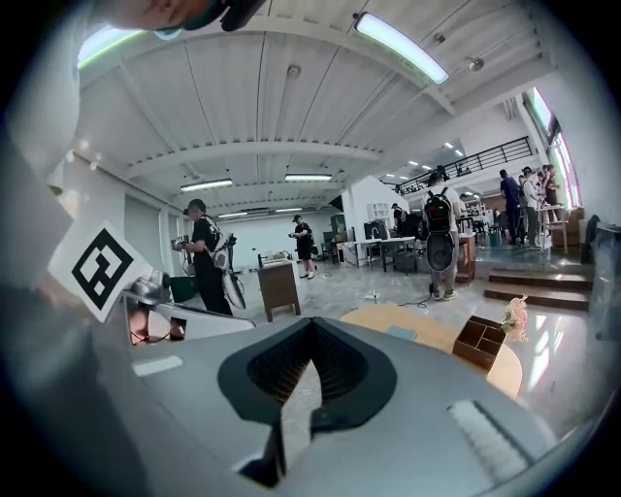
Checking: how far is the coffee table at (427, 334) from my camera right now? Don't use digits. Fifty-five centimetres.
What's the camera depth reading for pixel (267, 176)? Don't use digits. Three hundred forty-three centimetres.
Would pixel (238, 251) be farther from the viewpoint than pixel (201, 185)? Yes.
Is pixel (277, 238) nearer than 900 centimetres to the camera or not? Yes.
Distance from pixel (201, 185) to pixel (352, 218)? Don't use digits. Four hundred thirty-six centimetres.
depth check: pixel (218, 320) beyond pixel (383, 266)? No.
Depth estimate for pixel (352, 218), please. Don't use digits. Four hundred eighty-three centimetres.
